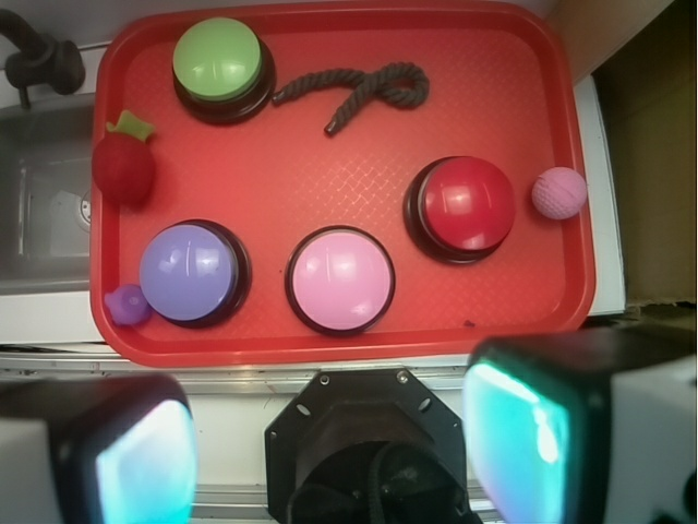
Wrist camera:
Q1. Distance of the red tray at (327, 340) from the lens?
A1. 11.7 inches

Q2. So is the point at (346, 188) further from the camera than 20 inches, would you say?
A2. Nope

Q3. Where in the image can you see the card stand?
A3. No card stand in view

